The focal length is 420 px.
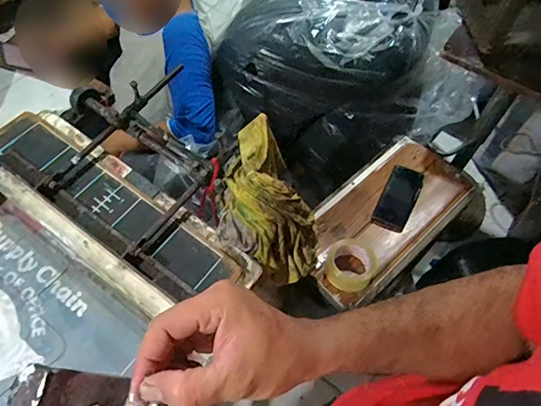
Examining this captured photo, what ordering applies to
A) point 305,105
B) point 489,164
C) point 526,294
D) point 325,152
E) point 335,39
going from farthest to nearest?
point 489,164, point 325,152, point 305,105, point 335,39, point 526,294

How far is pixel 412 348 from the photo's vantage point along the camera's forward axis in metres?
0.334

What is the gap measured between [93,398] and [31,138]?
765 mm

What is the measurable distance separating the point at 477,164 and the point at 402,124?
0.682m

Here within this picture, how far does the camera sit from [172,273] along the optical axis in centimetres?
72.2

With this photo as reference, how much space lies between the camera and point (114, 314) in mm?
693

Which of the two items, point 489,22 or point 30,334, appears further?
point 489,22

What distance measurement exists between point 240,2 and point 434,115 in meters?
1.047

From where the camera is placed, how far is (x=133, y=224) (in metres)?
0.767

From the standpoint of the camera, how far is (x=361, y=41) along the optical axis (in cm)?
108.4

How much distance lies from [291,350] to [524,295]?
0.199 m

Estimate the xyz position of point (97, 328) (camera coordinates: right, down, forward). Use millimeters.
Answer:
(-283, 205, 680)

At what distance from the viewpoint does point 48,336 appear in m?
0.672

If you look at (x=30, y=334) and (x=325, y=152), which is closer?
(x=30, y=334)

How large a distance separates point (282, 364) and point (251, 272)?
46.5 cm

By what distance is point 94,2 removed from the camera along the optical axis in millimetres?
1438

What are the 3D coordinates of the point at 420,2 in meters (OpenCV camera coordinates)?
(0.406, -0.543, 1.140)

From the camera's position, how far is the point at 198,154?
1.238 metres

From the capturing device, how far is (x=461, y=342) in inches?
13.32

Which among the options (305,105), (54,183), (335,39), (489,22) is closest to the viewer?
(54,183)

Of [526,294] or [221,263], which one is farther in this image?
[221,263]

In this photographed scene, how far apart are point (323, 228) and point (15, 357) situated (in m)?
0.649

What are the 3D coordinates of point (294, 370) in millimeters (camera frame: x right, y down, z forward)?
(16, 113, 282)
